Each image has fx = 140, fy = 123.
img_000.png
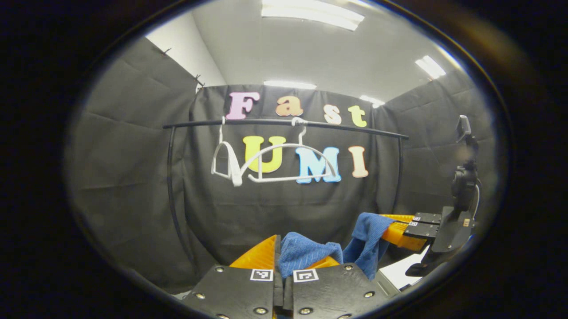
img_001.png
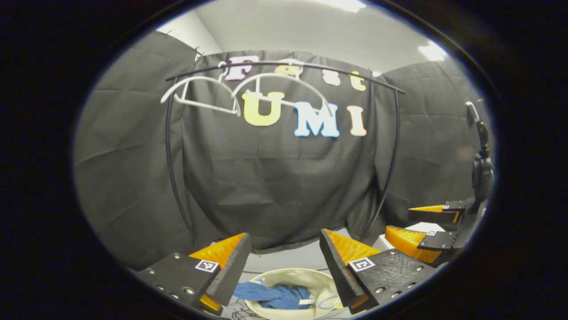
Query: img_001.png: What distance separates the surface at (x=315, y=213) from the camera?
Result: roughly 1.02 m
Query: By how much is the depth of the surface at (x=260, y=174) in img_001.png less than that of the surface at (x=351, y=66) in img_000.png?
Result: 0.73 m
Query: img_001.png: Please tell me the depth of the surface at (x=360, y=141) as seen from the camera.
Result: roughly 0.98 m
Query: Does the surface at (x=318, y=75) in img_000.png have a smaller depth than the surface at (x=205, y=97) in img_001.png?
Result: no
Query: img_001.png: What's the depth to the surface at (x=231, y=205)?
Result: roughly 0.97 m
